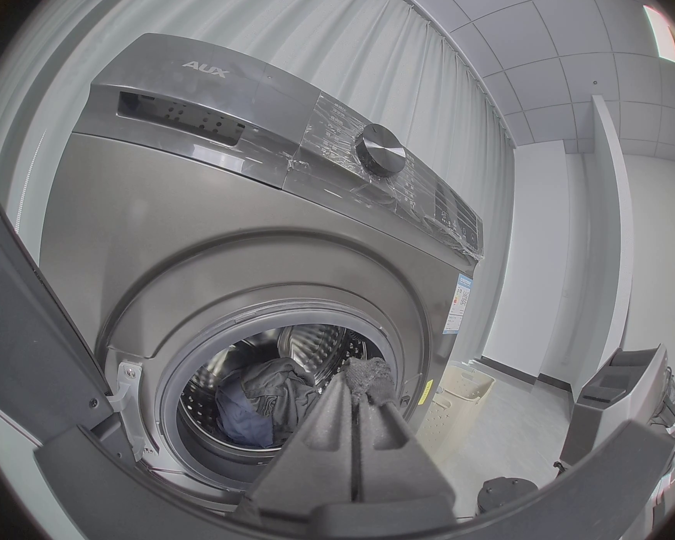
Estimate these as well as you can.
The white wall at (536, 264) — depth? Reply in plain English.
1599 mm.

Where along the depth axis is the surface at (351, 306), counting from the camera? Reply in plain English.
It's roughly 223 mm from the lens.

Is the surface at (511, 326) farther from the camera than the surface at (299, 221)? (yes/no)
Yes.

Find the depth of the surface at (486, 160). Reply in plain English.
It's 1417 mm away.

